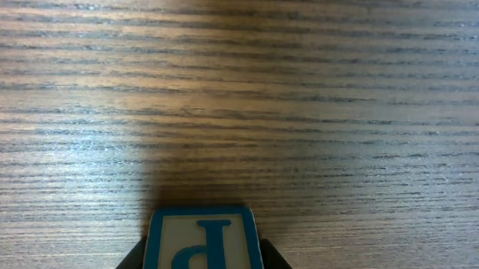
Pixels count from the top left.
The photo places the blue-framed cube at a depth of 7 centimetres.
